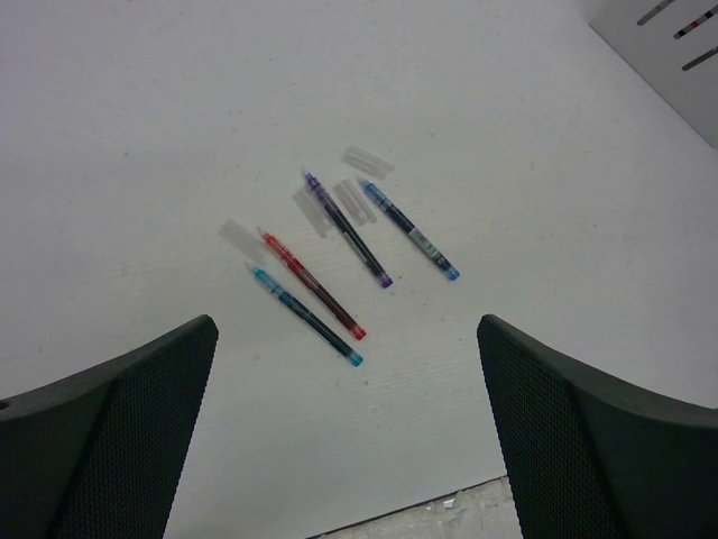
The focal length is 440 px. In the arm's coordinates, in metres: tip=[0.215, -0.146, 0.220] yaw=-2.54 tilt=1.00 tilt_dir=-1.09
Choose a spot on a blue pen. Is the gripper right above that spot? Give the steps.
Blue pen: pixel (295, 305)
Going straight down, the gripper lands at: (303, 340)
Gap right in the picture ~ -0.007 m
Gap up in the picture ~ 0.028 m
Picture right, in the arm's axes = (cos(yaw), sin(yaw)) = (cos(-2.54), sin(-2.54)) = (-0.824, -0.566)
Picture up, in the arm's axes = (-sin(yaw), cos(yaw)) = (0.566, -0.824)
Move = gap right * picture right + gap up * picture up = -0.007 * (-0.824, -0.566) + 0.028 * (0.566, -0.824) = (0.022, -0.019) m
Target = tip + move = (0.215, -0.146) + (0.022, -0.019) = (0.237, -0.165) m
Distance to move = sqrt(0.022**2 + (-0.019)**2) = 0.029 m
Lined up (within 0.02 m)? 0.029 >= 0.02, so no
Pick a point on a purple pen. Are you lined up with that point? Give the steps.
Purple pen: pixel (318, 190)
Going straight down, the gripper lands at: (303, 340)
Gap right in the picture ~ 0.009 m
Gap up in the picture ~ 0.124 m
Picture right, in the arm's axes = (cos(yaw), sin(yaw)) = (cos(-2.54), sin(-2.54)) = (-0.824, -0.566)
Picture up, in the arm's axes = (-sin(yaw), cos(yaw)) = (0.566, -0.824)
Move = gap right * picture right + gap up * picture up = 0.009 * (-0.824, -0.566) + 0.124 * (0.566, -0.824) = (0.063, -0.107) m
Target = tip + move = (0.215, -0.146) + (0.063, -0.107) = (0.278, -0.253) m
Distance to move = sqrt(0.063**2 + (-0.107)**2) = 0.124 m
Lined up (within 0.02 m)? 0.124 >= 0.02, so no
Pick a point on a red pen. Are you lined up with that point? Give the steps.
Red pen: pixel (285, 255)
Going straight down, the gripper lands at: (303, 340)
Gap right in the picture ~ -0.016 m
Gap up in the picture ~ 0.068 m
Picture right, in the arm's axes = (cos(yaw), sin(yaw)) = (cos(-2.54), sin(-2.54)) = (-0.824, -0.566)
Picture up, in the arm's axes = (-sin(yaw), cos(yaw)) = (0.566, -0.824)
Move = gap right * picture right + gap up * picture up = -0.016 * (-0.824, -0.566) + 0.068 * (0.566, -0.824) = (0.052, -0.047) m
Target = tip + move = (0.215, -0.146) + (0.052, -0.047) = (0.267, -0.193) m
Distance to move = sqrt(0.052**2 + (-0.047)**2) = 0.070 m
Lined up (within 0.02 m)? 0.070 >= 0.02, so no
